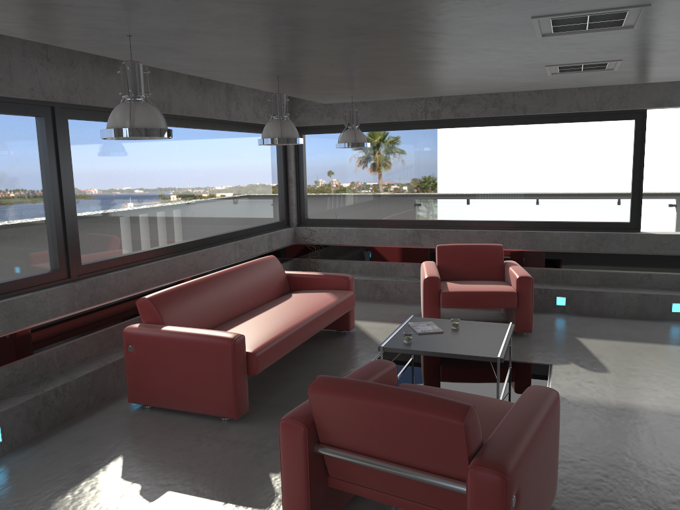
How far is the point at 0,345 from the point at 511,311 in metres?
4.98

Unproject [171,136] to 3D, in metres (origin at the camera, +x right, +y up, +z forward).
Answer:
(-0.96, 0.68, 3.36)

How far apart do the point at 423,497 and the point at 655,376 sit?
334 centimetres

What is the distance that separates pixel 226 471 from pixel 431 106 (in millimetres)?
5684

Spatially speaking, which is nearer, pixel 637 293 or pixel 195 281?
pixel 195 281

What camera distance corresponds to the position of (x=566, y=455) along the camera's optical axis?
383 cm

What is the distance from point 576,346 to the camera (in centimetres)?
600

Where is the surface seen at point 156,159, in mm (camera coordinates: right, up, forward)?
(-1908, 997, 6120)

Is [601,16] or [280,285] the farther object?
[280,285]

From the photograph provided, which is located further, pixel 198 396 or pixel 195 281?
pixel 195 281

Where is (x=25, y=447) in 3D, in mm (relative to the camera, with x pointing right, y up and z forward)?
(-2199, -1349, 4118)

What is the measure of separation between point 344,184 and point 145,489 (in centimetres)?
584

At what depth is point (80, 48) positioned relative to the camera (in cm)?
359

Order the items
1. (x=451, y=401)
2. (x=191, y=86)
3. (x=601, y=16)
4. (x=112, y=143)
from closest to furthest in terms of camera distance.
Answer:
(x=451, y=401) < (x=601, y=16) < (x=112, y=143) < (x=191, y=86)

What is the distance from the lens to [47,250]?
4.88 m

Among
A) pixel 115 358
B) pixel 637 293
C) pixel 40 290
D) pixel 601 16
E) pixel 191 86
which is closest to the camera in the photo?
pixel 601 16

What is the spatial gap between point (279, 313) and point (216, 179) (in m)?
2.34

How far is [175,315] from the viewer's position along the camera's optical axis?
193 inches

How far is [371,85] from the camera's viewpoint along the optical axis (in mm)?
5696

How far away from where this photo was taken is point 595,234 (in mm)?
7400

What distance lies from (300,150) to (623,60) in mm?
5111

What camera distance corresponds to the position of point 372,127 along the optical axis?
27.4 feet

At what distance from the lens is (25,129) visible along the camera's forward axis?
4.65 m
